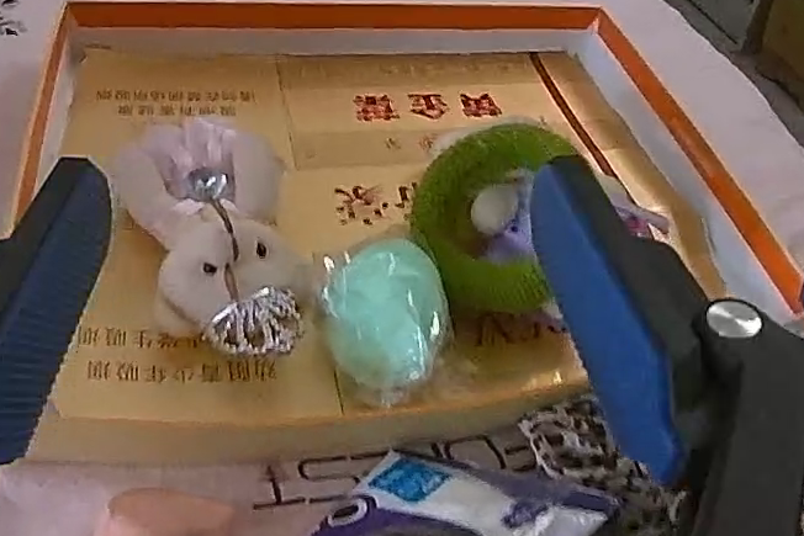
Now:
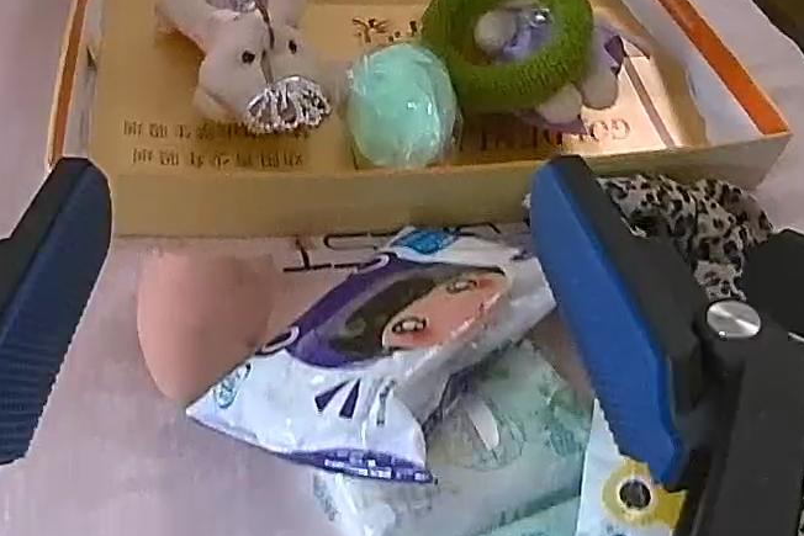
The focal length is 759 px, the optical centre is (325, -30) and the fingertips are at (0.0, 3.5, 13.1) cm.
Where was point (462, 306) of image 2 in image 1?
out of view
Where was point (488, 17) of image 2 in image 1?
[486, 194]
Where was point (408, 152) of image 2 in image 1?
[391, 376]
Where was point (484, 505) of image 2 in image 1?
out of view
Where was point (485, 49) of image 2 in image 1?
[482, 233]
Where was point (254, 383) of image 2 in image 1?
out of view
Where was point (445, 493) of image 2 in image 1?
out of view
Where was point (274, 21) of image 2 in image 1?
[240, 221]
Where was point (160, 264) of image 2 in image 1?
[114, 530]
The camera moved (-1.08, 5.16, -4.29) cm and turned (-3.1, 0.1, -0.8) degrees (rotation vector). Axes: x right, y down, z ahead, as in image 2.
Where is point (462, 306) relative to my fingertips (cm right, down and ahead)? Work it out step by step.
Same point in image 1: out of view, so can't triangulate
Depth by eye ≈ 17.9 cm
Right of the camera ≈ 3.5 cm
Down from the camera ≈ 8.6 cm
From the fingertips = (right, down, depth) - fingertips = (3.5, 8.6, 17.9) - (0.0, 3.5, 13.1) = (3.5, 5.1, 4.8) cm
If I closed now, would that point be between the fingertips? no
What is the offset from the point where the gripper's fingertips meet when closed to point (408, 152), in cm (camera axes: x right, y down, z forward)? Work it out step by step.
Same point in image 1: (391, 376)
Lens distortion: too large to triangulate
Depth by eye ≈ 26.0 cm
Right of the camera ≈ 2.9 cm
Down from the camera ≈ 6.4 cm
From the fingertips = (right, down, depth) - fingertips = (2.9, 6.4, 26.0) - (0.0, 3.5, 13.1) = (2.9, 2.9, 12.9) cm
If I closed now, would that point be between the fingertips? no
